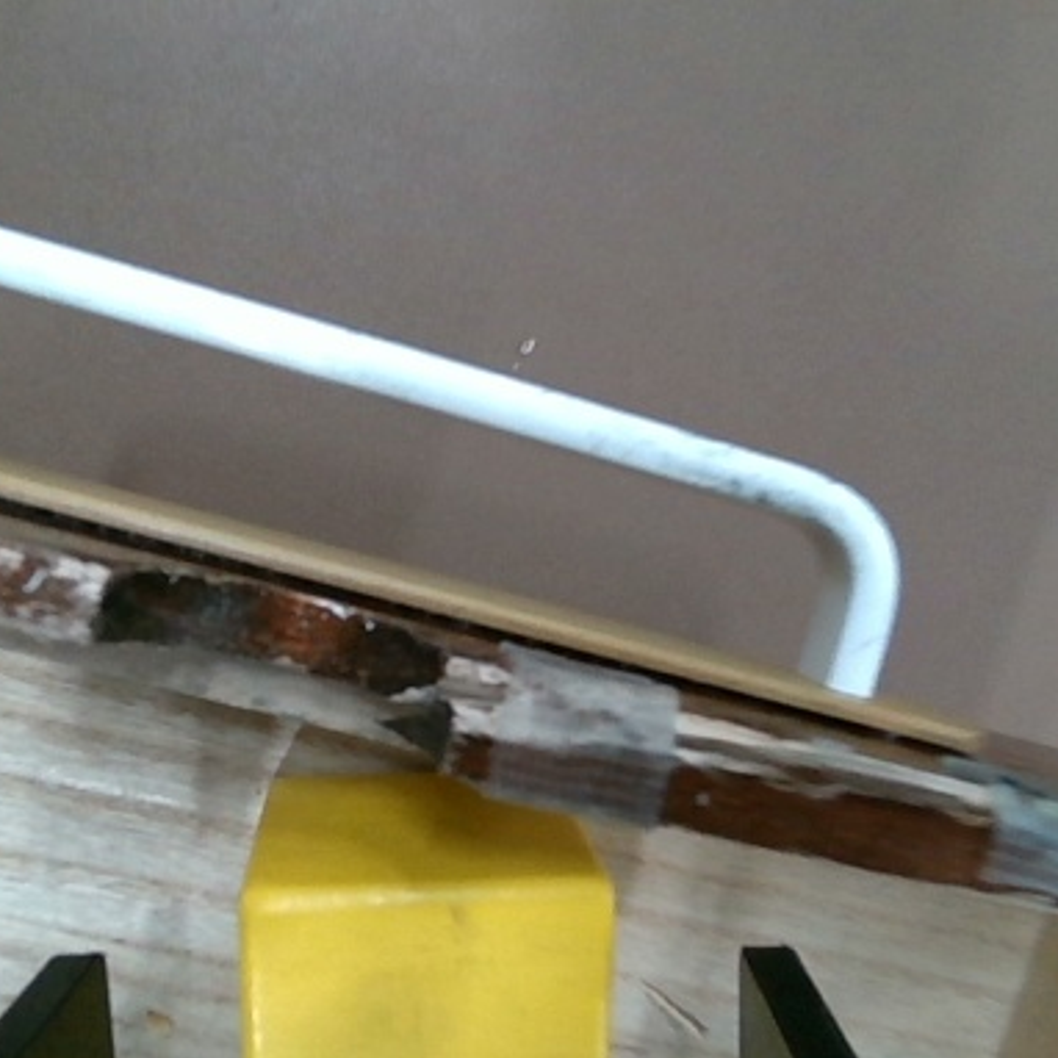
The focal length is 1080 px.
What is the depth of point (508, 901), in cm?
12.5
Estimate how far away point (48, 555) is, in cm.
10.8
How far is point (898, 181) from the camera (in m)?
0.293
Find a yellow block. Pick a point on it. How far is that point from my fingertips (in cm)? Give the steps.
Where the fingertips would meet: at (426, 967), depth ≈ 16.4 cm
Yellow block: at (425, 920), depth ≈ 12.4 cm
Forward = object depth - fingertip depth = 12.4 - 16.4 = -4.0 cm
Right of the fingertips ≈ 0.2 cm
Down from the fingertips ≈ -2.0 cm
Total distance = √(forward² + right² + down²) = √((-4.0)² + 0.2² + (-2.0)²) = 4.5 cm
